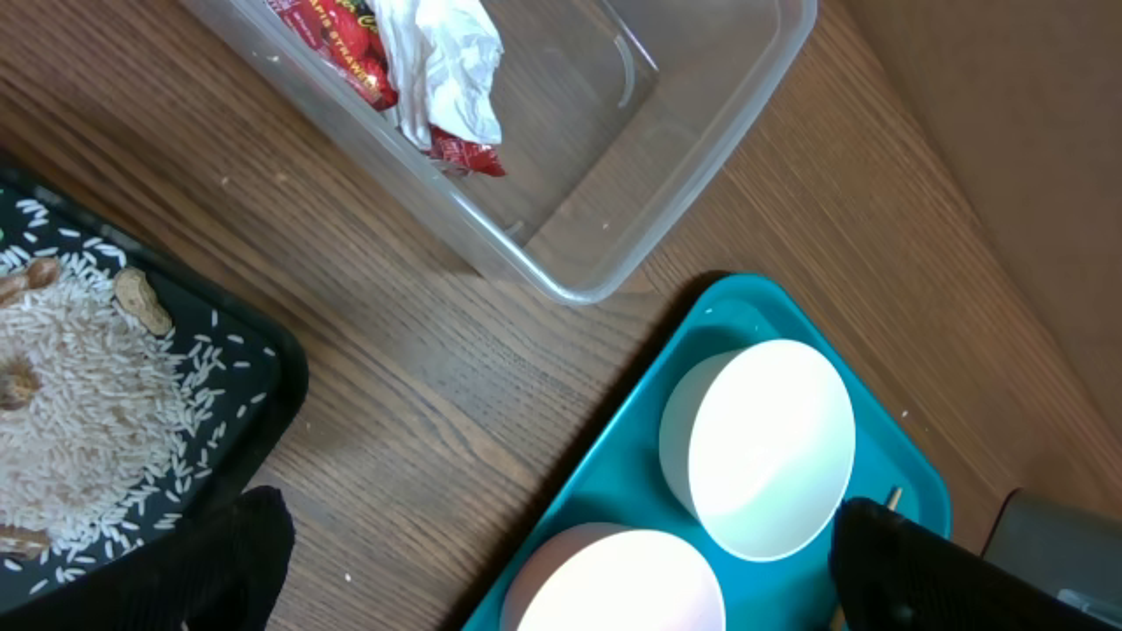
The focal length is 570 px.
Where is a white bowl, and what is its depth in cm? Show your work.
Location: (614, 577)
Edges: (516, 577), (714, 577)
Span in the image = 714 - 516 = 198 px
Physical span ~ 10.1 cm
Depth = focal length * physical span / span in the image = 570 * 10.1 / 198 = 29.1 cm
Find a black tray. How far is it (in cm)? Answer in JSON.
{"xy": [274, 375], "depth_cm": 24.1}
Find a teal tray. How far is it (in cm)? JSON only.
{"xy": [745, 314], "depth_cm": 35.2}
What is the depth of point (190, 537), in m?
0.07
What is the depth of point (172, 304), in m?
0.23
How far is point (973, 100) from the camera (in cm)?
39.0
